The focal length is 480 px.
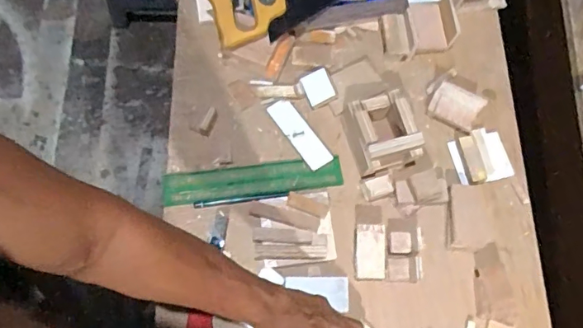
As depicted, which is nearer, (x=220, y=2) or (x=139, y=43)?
(x=220, y=2)

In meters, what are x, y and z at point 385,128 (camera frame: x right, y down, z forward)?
(0.139, -0.052, 0.715)

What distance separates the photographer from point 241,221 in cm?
66.8

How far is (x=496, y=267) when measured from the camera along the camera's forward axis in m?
0.657

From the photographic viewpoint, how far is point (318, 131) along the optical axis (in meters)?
0.736

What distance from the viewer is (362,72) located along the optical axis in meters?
0.758

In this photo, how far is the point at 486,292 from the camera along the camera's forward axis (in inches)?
25.41

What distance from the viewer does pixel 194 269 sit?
44.0cm

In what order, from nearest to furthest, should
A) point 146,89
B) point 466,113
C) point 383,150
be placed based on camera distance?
point 383,150, point 466,113, point 146,89

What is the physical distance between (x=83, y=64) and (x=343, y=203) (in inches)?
47.19

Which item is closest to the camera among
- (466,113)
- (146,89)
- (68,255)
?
(68,255)

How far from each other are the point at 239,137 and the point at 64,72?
43.08 inches

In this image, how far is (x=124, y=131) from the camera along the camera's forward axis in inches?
60.02

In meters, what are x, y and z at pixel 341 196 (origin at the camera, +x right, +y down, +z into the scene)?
(0.073, 0.048, 0.707)

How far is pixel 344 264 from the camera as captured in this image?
0.675m

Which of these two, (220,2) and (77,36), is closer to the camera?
(220,2)

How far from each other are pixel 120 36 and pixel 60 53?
0.204 metres

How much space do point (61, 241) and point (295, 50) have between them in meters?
0.492

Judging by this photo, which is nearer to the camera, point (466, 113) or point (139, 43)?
point (466, 113)

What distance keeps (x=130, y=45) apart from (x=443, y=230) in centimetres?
123.8

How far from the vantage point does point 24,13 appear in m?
1.611

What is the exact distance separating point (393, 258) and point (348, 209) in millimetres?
93

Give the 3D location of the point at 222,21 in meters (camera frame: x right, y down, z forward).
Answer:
(-0.102, -0.211, 0.715)
